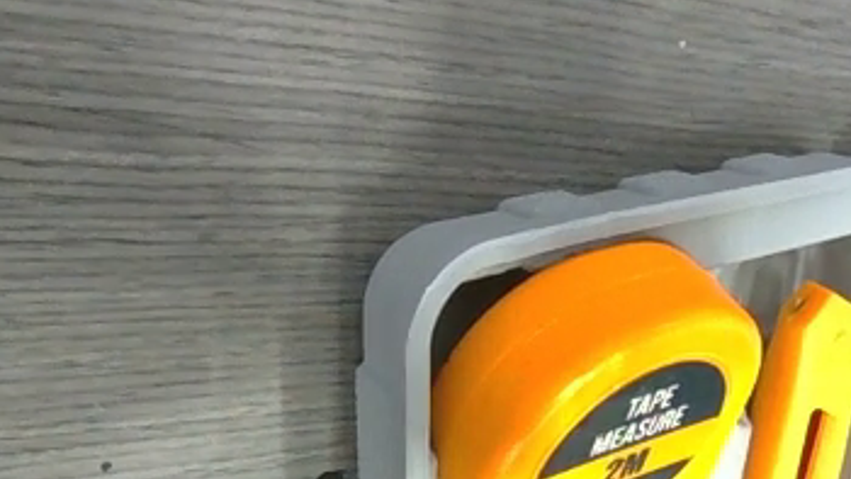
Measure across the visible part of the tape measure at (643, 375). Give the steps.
Actual span ≈ 5.6 cm
Edge pixels: (437, 462), (756, 329)
Span in the image = √((756 - 437)² + (462 - 329)²) = 346 px
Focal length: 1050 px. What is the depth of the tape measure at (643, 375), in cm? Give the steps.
Distance from the camera = focal length × actual span / span in the image = 1050 × 5.6 / 346 = 17.0 cm
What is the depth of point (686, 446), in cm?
18.6
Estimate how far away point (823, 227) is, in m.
0.201
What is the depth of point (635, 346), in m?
0.156
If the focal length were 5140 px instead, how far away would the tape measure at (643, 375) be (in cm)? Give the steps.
Distance from the camera = focal length × actual span / span in the image = 5140 × 5.6 / 346 = 83.2 cm
